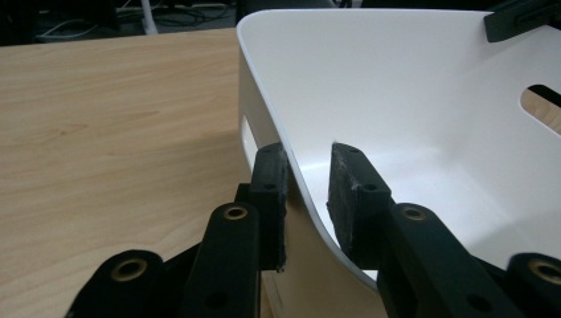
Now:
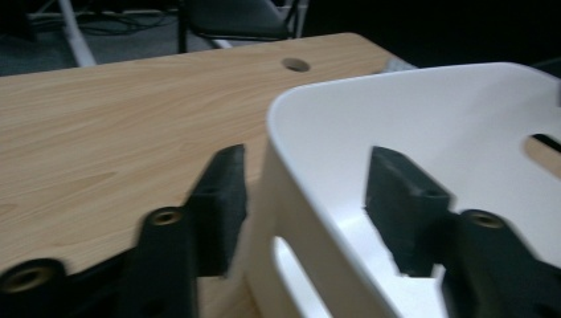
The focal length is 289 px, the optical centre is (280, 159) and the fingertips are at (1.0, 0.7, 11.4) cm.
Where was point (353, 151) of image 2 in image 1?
[337, 92]
